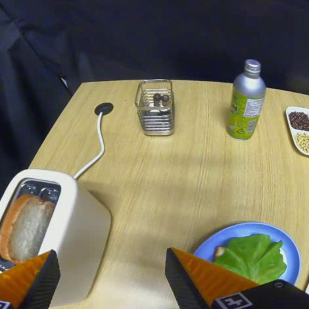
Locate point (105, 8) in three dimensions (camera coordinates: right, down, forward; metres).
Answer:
(-0.122, -0.544, 0.531)

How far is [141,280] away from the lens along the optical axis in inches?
12.09

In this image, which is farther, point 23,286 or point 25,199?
point 25,199

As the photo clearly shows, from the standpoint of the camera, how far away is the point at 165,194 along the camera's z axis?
16.19 inches

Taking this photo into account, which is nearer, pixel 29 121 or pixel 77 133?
pixel 77 133

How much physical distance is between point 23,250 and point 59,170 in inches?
12.48

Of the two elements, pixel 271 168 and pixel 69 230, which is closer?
pixel 69 230

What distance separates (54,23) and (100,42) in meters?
0.215

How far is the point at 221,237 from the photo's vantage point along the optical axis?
318 mm

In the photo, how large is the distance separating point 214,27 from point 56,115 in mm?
788

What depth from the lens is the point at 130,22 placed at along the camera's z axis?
0.570 m

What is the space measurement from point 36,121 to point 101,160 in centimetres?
56.5

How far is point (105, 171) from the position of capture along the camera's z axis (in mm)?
465

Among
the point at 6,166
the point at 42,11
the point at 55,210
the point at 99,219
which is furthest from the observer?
the point at 6,166

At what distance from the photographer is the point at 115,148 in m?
0.500

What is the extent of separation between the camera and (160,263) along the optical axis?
32.5cm

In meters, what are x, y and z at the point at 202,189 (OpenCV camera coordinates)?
(0.094, 0.076, 0.405)

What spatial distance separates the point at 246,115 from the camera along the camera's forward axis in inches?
15.21

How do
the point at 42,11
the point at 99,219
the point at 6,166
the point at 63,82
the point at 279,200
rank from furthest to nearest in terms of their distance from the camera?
the point at 63,82 > the point at 6,166 > the point at 42,11 > the point at 279,200 > the point at 99,219

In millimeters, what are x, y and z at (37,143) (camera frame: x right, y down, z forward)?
(-525, -63, 877)

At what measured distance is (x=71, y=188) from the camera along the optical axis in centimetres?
24.7

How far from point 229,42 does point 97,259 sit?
2.290 feet

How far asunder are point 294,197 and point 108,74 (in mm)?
825
